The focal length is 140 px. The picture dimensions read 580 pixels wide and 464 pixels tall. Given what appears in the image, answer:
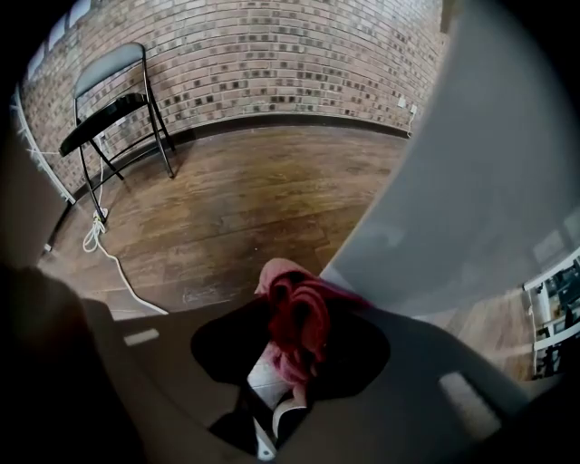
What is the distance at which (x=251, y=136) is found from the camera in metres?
0.740

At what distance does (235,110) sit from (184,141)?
420mm

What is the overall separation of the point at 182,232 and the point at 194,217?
2.18 inches

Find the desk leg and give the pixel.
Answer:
(454, 182)

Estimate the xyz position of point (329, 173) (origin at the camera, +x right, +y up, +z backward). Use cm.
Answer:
(13.9, 21.9, -52.2)

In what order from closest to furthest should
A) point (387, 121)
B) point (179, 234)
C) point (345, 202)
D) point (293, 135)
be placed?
point (179, 234) → point (345, 202) → point (293, 135) → point (387, 121)

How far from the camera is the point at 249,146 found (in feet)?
2.110

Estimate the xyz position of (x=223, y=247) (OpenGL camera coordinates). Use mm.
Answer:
(-172, -48, -304)

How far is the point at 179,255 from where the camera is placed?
281 mm

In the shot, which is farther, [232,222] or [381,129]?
[381,129]

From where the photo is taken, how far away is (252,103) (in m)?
0.699

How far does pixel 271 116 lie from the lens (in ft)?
2.647

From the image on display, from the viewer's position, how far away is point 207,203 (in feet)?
1.270

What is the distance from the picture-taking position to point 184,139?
69.7 cm

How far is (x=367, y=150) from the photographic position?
0.736 metres

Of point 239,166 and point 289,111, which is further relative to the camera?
point 289,111

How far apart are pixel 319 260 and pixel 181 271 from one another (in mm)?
326

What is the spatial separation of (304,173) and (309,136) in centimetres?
46.7
